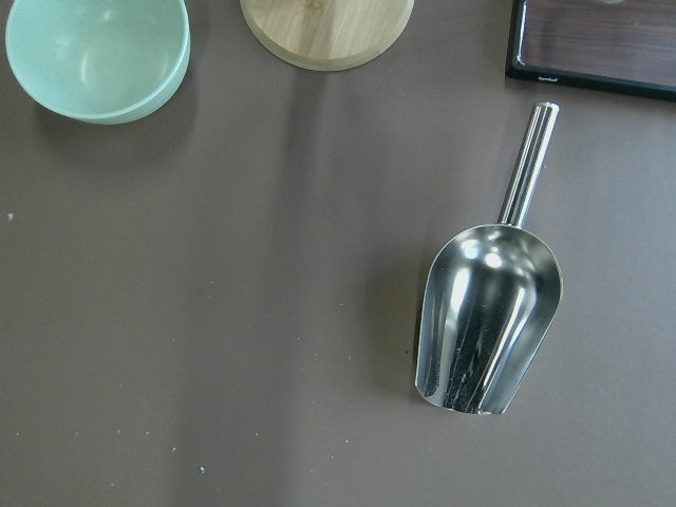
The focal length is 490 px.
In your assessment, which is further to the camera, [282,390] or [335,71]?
[335,71]

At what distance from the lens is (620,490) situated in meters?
0.375

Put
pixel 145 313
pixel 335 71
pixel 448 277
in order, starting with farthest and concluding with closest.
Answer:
pixel 335 71 > pixel 145 313 > pixel 448 277

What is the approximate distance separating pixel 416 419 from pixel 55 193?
0.345 m

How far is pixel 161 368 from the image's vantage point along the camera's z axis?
0.385m

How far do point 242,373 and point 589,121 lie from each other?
0.354 m

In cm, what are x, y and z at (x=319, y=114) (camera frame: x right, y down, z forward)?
(-1.7, -11.5, 41.0)

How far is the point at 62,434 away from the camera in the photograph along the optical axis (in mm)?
379

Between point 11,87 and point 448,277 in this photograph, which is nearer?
point 448,277

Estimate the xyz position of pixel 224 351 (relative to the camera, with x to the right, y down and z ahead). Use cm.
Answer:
(-9.1, 7.9, 38.7)

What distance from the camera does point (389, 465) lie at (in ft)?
1.239

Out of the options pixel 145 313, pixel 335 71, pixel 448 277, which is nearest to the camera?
pixel 448 277

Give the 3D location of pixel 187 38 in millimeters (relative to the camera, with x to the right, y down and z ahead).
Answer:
(-111, -157, 358)

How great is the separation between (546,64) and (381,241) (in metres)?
0.204

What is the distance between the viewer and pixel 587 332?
0.390 meters

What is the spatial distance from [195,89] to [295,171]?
0.111 m

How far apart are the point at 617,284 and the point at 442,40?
25.0 centimetres

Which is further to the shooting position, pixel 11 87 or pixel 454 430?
pixel 11 87

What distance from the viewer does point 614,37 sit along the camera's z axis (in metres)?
0.413

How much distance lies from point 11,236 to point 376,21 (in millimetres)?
349

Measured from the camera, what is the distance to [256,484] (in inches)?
14.78

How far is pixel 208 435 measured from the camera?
37.9 centimetres

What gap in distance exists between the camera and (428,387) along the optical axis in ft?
1.224
